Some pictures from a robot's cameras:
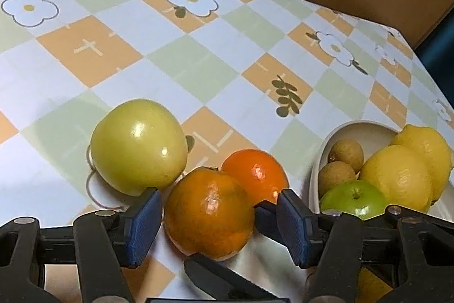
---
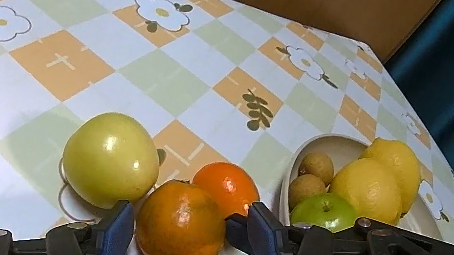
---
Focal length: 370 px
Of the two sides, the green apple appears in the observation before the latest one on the left.
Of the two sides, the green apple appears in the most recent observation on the left.
